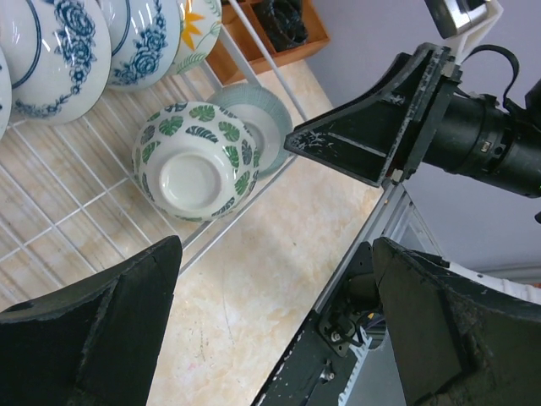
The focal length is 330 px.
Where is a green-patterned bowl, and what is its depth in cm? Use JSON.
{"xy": [196, 154], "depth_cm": 26.8}
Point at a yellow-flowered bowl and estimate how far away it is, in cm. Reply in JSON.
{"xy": [199, 14], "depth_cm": 31.6}
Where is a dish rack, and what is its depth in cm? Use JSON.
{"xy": [78, 216], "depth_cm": 32.2}
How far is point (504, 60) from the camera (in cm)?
51.5
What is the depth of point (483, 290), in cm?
8.7
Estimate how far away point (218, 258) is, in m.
0.408
